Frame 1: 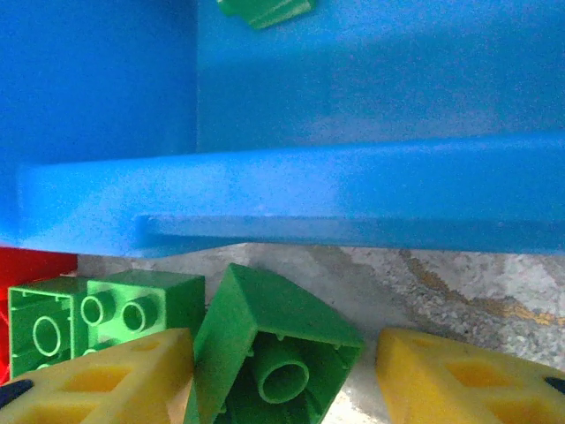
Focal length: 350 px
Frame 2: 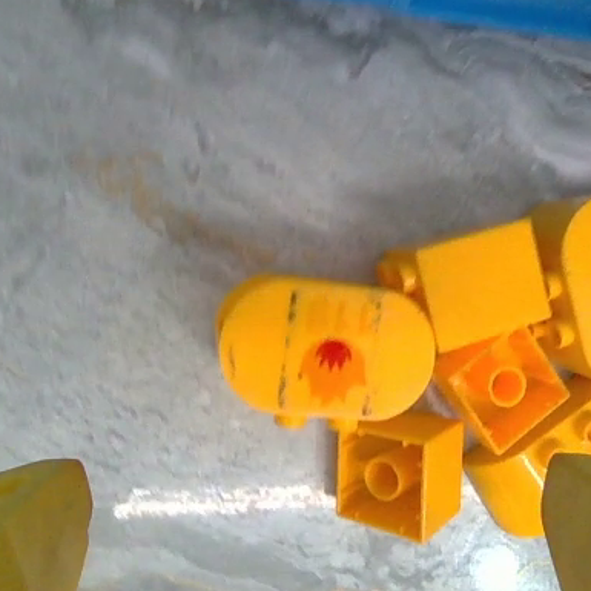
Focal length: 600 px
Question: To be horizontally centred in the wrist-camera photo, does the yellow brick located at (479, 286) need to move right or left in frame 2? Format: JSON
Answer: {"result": "left"}

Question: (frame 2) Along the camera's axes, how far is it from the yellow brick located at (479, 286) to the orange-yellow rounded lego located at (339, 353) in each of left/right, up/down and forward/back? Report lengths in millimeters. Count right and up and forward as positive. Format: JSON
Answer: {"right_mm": -42, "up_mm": -19, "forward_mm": -8}

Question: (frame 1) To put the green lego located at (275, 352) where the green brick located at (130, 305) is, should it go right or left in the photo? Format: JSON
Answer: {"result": "left"}

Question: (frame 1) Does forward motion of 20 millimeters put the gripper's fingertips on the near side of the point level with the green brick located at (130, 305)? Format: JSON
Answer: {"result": false}

